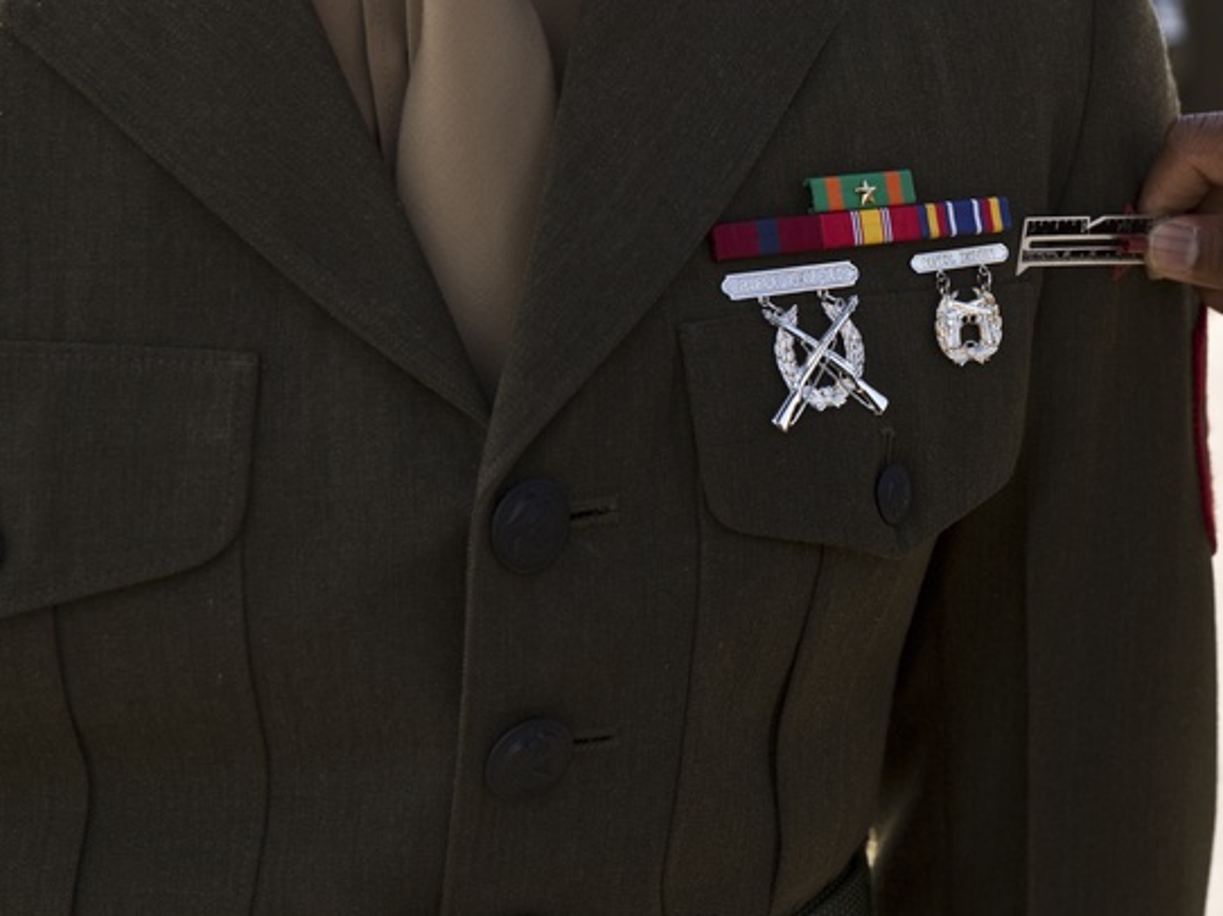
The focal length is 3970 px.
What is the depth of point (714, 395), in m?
1.263
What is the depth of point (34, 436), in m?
1.182
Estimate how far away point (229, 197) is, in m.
1.201
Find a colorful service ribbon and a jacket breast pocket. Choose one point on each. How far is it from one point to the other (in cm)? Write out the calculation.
Colorful service ribbon: pixel (860, 229), depth ~ 130.1 cm
Jacket breast pocket: pixel (822, 565), depth ~ 128.2 cm
Difference across the image ~ 11.0 cm
Depth difference = 130.1 - 128.2 = 1.9 cm
Total distance = sqrt(difference across the image**2 + depth difference**2) = sqrt(11.0**2 + 1.9**2) = 11.2 cm
